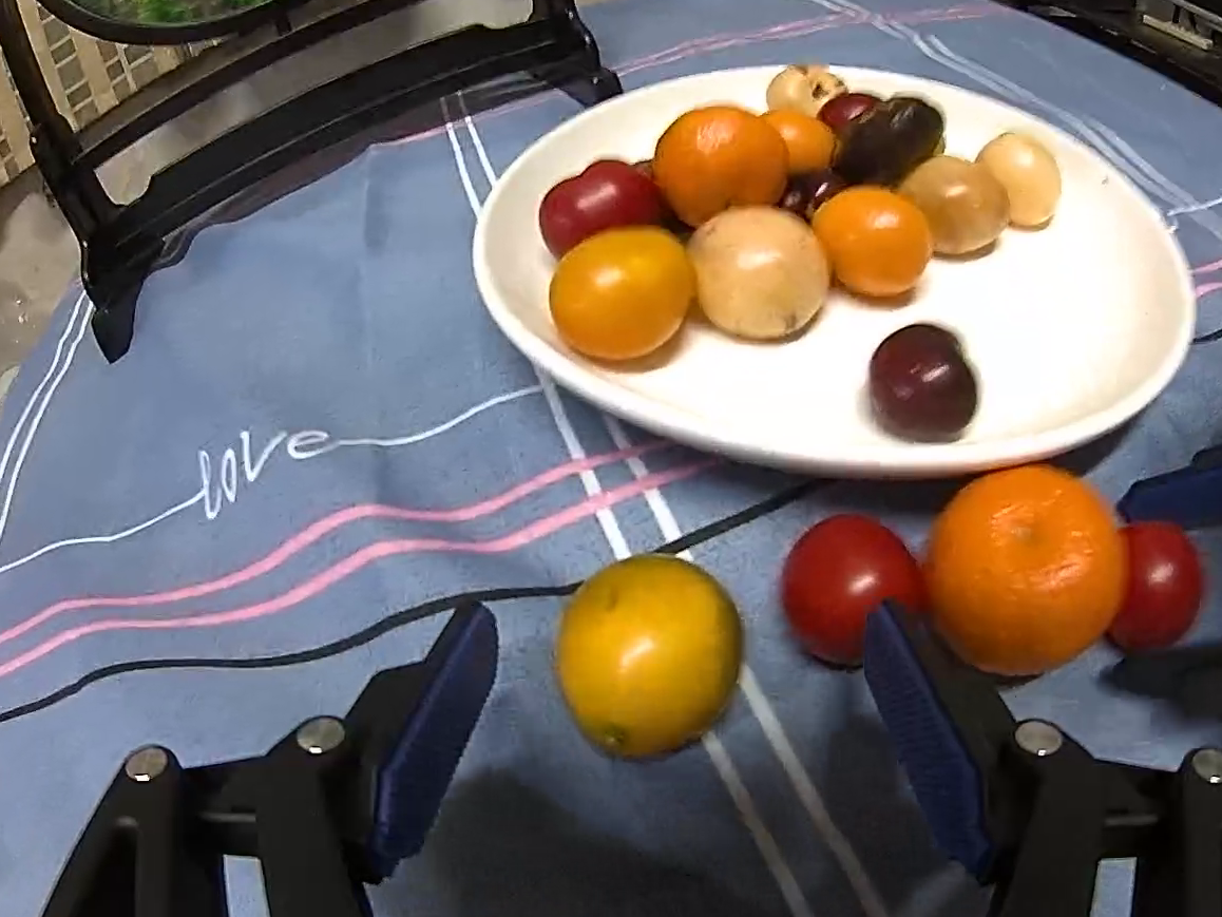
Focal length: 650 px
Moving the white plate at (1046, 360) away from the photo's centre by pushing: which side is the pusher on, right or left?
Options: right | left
left
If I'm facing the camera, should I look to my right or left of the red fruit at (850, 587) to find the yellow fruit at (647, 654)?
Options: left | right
right
